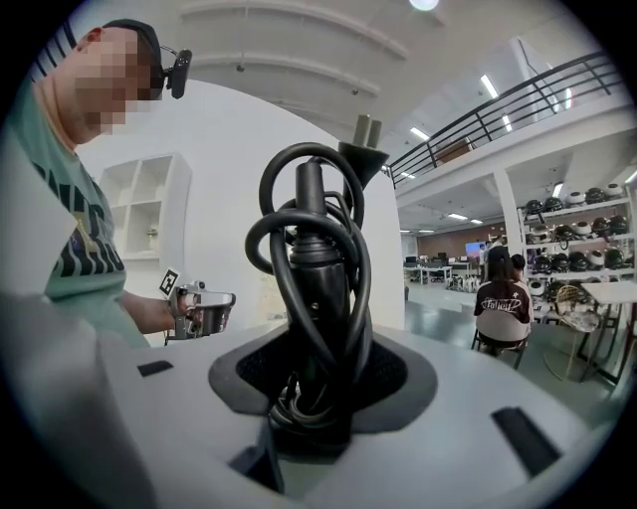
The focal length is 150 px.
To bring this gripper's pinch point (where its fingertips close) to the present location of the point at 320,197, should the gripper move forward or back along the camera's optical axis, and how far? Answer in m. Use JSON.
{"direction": "back", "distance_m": 0.020}

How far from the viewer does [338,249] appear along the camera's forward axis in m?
0.088

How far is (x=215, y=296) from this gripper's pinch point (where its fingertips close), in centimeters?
24.4

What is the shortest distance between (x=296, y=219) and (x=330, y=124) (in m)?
6.118

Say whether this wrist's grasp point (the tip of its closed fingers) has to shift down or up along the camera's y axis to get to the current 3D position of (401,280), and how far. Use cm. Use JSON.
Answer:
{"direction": "down", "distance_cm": 26.7}

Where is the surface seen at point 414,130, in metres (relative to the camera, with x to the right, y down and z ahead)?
(3.101, -3.988, 3.737)

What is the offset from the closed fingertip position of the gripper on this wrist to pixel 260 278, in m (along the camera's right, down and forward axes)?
(-0.414, 0.145, 0.880)

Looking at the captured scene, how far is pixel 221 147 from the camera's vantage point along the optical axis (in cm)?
94.2

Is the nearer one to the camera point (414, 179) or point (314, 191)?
point (314, 191)

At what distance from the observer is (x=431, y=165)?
8.882ft

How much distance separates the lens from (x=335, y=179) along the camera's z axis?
1.224 metres

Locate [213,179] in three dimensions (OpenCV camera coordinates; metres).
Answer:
(-0.804, -0.529, 0.921)

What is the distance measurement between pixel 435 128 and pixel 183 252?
645.0cm

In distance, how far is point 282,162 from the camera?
84mm

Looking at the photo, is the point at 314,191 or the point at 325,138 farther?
the point at 325,138

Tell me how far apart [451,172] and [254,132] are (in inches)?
127.94

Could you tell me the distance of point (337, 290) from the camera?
0.085 m

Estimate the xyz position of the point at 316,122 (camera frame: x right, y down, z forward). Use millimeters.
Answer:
(-183, -4373, 4243)

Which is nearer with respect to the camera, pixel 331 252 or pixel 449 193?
pixel 331 252

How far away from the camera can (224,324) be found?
27.9 centimetres

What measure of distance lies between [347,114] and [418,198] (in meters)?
3.635

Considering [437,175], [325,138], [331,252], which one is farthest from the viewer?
[437,175]

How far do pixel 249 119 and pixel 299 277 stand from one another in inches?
65.22

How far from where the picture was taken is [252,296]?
95.6cm

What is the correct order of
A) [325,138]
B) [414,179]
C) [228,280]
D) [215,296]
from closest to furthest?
[215,296]
[228,280]
[325,138]
[414,179]

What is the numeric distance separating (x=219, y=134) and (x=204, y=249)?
38.19 inches

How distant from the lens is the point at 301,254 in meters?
0.083
